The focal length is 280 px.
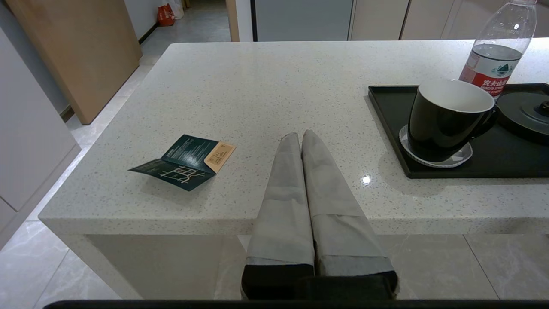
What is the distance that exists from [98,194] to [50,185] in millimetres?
1523

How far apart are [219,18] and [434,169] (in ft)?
13.92

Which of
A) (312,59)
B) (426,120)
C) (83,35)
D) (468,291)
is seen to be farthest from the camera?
(83,35)

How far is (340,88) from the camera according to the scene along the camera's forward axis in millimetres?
588

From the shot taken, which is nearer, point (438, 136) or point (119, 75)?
point (438, 136)

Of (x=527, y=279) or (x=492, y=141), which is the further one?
(x=527, y=279)

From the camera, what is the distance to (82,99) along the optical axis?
1.95 metres

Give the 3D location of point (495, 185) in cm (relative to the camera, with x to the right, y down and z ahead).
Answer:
(30.5, 4.3, 38.1)

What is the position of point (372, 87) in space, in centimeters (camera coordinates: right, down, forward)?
(19.6, -13.4, 55.7)

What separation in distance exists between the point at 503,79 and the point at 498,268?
109.8cm

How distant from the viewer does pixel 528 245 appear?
120.1 cm

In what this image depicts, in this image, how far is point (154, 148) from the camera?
0.44 m

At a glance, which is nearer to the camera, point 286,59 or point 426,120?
point 426,120

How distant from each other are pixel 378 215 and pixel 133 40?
3.11 metres

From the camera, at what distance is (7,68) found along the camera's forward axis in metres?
1.30

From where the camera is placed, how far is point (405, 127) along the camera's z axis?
435mm

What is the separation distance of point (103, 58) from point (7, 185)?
1299mm

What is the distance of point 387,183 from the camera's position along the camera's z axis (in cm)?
38.6

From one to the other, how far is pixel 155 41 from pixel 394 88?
11.850ft

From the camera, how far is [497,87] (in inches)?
16.62

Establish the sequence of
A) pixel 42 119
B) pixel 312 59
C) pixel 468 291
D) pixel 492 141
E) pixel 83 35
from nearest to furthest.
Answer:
pixel 492 141, pixel 312 59, pixel 468 291, pixel 42 119, pixel 83 35

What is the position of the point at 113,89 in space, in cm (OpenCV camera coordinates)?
(-135.7, -55.2, 236.9)

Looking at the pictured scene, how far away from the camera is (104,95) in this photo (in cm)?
223.0
